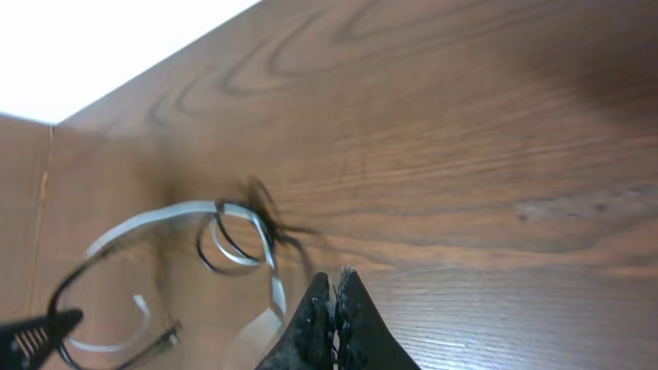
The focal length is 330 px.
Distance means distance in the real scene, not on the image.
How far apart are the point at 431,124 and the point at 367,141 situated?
63 mm

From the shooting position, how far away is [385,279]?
0.977 feet

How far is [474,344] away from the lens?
25.0cm

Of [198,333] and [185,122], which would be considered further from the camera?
[185,122]

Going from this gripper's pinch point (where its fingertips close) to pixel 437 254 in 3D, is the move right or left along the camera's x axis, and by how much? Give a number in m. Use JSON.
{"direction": "right", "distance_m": 0.092}

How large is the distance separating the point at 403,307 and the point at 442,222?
0.08m

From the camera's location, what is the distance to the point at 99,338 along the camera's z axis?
59.2 centimetres

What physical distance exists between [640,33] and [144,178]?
0.63 metres

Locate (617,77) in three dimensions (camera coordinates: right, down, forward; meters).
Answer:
(0.195, -0.071, 0.221)

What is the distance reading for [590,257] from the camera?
0.713ft

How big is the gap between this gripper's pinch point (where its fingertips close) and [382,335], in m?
0.03

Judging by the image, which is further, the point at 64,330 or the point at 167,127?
the point at 167,127

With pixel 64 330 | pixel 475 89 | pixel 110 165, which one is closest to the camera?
pixel 475 89

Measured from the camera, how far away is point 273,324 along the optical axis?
0.36 m

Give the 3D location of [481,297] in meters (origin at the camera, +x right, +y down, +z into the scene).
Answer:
(0.118, 0.086, 0.251)

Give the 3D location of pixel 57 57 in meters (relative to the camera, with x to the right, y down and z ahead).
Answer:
(-0.468, -0.220, 0.575)

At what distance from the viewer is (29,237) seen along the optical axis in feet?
2.74

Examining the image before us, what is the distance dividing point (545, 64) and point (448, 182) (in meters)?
0.11

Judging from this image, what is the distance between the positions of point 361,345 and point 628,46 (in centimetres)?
27.7

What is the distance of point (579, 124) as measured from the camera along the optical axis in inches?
9.05

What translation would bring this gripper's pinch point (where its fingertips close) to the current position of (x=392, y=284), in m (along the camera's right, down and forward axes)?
(0.059, 0.054, 0.199)

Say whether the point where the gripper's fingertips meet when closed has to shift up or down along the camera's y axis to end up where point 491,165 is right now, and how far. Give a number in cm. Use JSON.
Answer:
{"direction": "up", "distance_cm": 4.8}

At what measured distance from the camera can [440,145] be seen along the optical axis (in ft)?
0.93

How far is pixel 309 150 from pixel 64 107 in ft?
2.45

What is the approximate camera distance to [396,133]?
31.0cm

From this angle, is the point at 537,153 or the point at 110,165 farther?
the point at 110,165

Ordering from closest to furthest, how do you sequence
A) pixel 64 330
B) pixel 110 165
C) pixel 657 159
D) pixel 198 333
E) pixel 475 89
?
pixel 657 159 → pixel 475 89 → pixel 64 330 → pixel 198 333 → pixel 110 165
